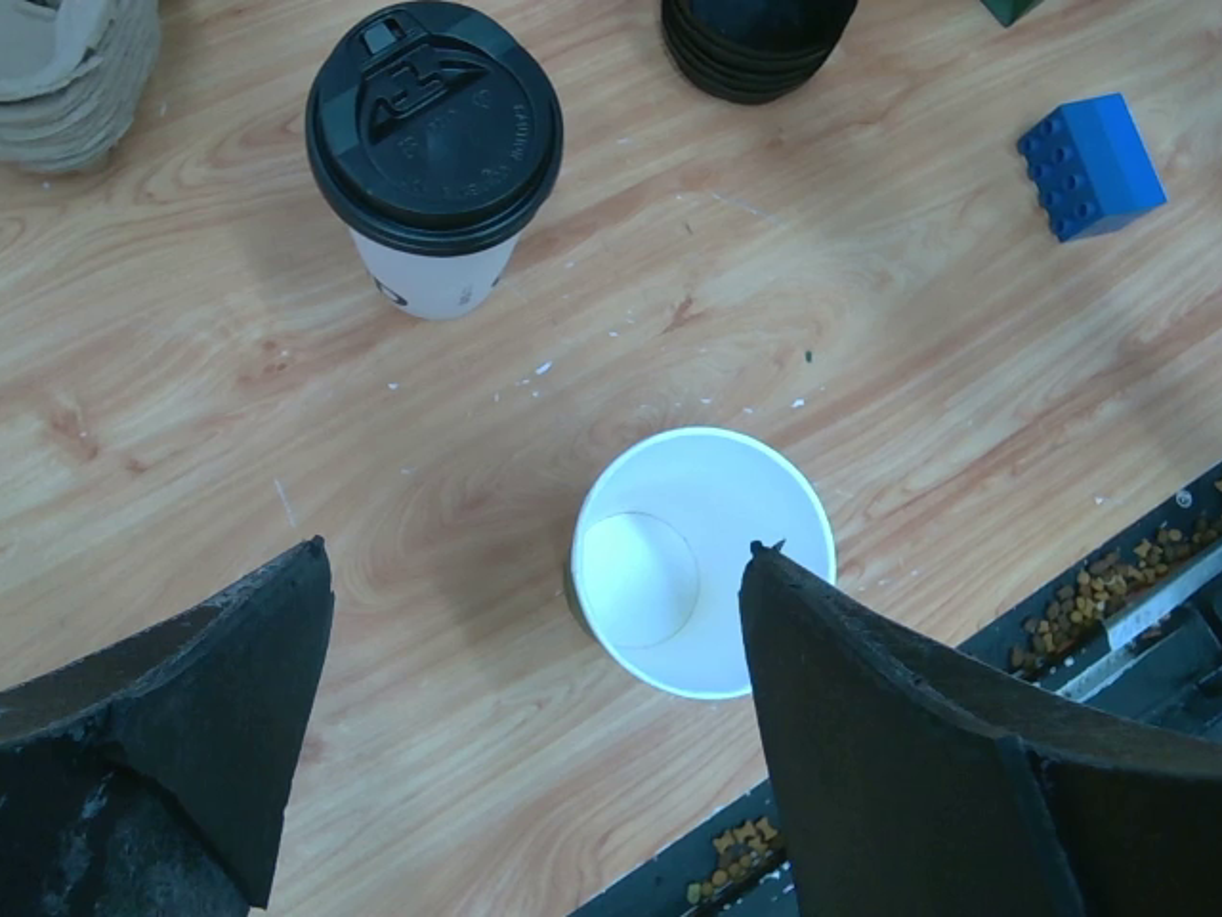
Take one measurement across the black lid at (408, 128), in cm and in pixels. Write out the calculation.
Physical size ~ 8.7 cm
Edge pixels: (306, 128), (562, 128)
Apparent size = 562 - 306 = 256 px
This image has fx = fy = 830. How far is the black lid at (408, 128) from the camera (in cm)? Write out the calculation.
Depth = focal length * physical size / apparent size = 830 * 8.7 / 256 = 28.2 cm
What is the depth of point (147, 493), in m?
0.355
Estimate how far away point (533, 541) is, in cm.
37.3
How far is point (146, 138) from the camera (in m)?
0.386
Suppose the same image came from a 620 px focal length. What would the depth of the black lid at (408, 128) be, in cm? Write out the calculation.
Depth = focal length * physical size / apparent size = 620 * 8.7 / 256 = 21.1 cm
